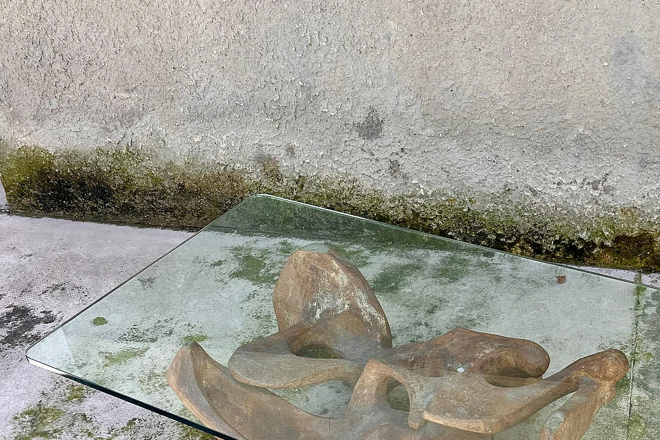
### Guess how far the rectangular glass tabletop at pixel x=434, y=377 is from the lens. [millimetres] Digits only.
2195

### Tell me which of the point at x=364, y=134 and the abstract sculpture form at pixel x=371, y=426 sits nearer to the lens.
abstract sculpture form at pixel x=371, y=426

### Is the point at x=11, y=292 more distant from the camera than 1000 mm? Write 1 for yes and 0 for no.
1

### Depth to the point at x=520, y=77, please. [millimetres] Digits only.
2846

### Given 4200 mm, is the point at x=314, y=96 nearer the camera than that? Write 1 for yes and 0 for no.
1

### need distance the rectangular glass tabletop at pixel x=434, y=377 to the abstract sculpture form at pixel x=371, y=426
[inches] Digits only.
7

